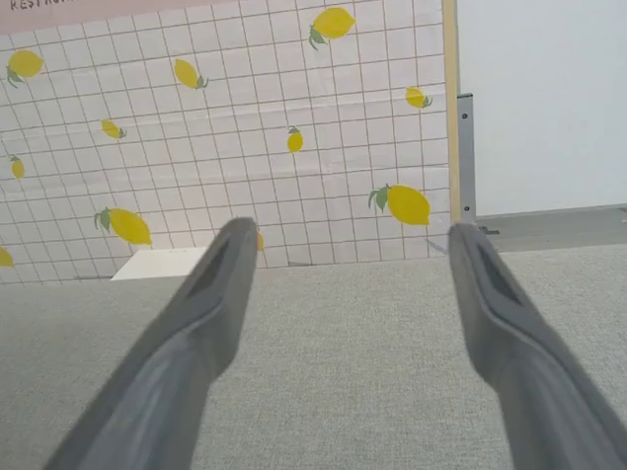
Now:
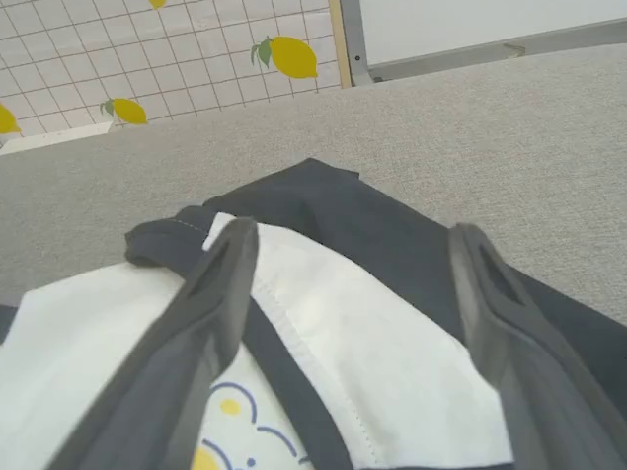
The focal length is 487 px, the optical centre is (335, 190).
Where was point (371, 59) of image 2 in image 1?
[479, 211]
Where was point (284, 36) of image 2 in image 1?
[402, 185]
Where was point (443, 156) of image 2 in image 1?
[608, 351]
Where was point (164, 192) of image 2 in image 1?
[319, 346]
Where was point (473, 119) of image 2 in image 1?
out of view
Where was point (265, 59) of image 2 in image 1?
[381, 204]
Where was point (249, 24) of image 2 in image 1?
[371, 172]
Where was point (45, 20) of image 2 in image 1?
[196, 152]
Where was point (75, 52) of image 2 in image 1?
[214, 182]
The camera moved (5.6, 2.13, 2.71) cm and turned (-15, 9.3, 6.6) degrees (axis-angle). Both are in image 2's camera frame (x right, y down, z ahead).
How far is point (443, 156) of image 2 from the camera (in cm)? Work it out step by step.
In image 1: (608, 351)
Lens distortion: small
With the camera's turn undone = (608, 351) rotated by (15, -9.3, -6.6) degrees = (511, 187)
Shift in x = 511 - 443 = 68 px
Pixels from centre = 511 - 335 = 176 px
Depth = (focal length × move right - pixels from centre × move ahead) / shift = (487 × 5.6 - 176 × 2.71) / 68 = (2727.2 - 476.96) / 68 = 2250.24 / 68 = 33.1 cm
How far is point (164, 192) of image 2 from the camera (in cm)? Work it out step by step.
In image 1: (319, 346)
Lens distortion: small
With the camera's turn undone = (319, 346) rotated by (15, -9.3, -6.6) degrees = (252, 220)
Shift in x = 252 - 164 = 88 px
Pixels from centre = 252 - 335 = -83 px
Depth = (focal length × move right - pixels from centre × move ahead) / shift = (487 × 5.6 - (-83) × 2.71) / 88 = (2727.2 - (-224.93)) / 88 = 2952.13 / 88 = 33.5 cm
